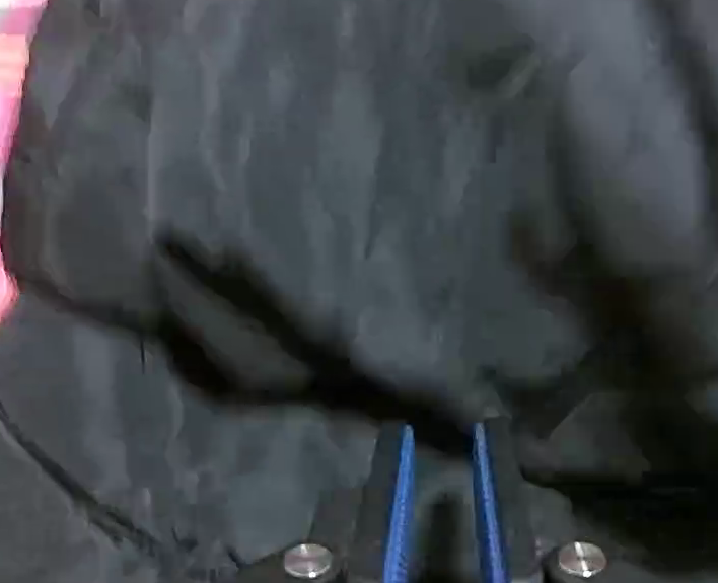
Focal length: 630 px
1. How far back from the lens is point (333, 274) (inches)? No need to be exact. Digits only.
5
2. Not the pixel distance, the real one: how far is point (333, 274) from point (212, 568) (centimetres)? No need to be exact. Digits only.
6
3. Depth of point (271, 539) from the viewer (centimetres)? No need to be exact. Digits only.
12
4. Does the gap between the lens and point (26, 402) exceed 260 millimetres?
no
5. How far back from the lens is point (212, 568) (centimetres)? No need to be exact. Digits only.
11
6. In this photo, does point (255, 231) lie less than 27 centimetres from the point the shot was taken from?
yes
